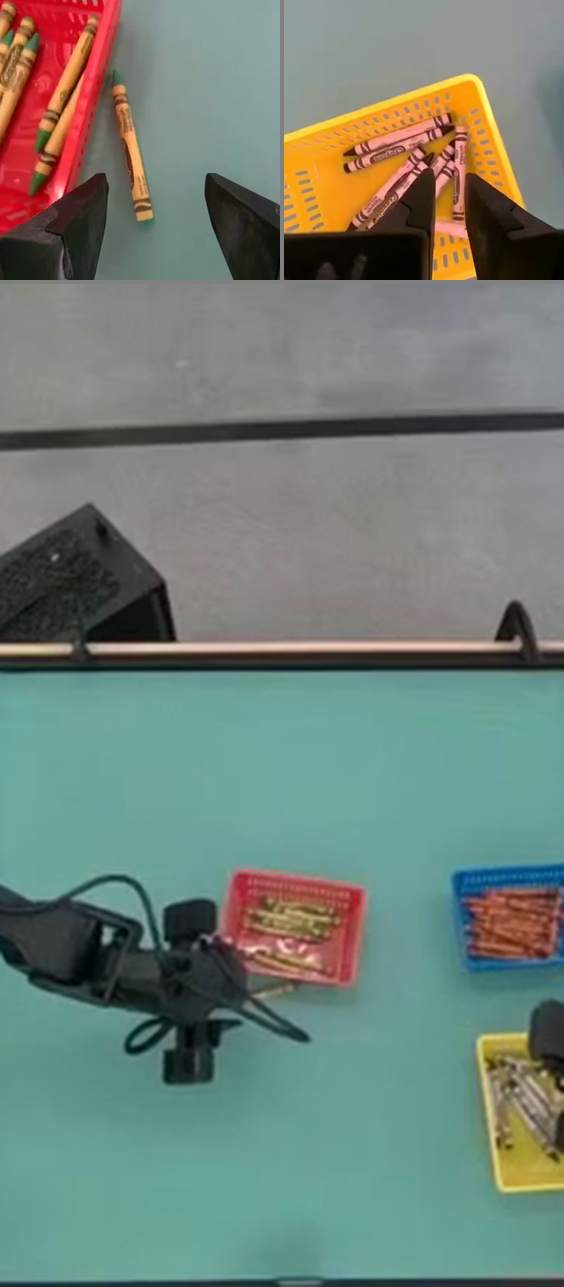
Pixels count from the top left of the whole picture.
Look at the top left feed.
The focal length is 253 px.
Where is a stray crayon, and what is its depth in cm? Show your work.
Position in the image: (131, 148)
Opposite edges: (115, 70), (145, 220)
Apparent size = √((145 - 115)² + (220 - 70)²) = 153 px
True size ≈ 10.3 cm
Distance = focal length · true size / apparent size = 253 · 10.3 / 153 = 17.0 cm
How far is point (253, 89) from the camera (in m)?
0.177
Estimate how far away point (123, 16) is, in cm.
20.4
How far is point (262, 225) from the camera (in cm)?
6.6
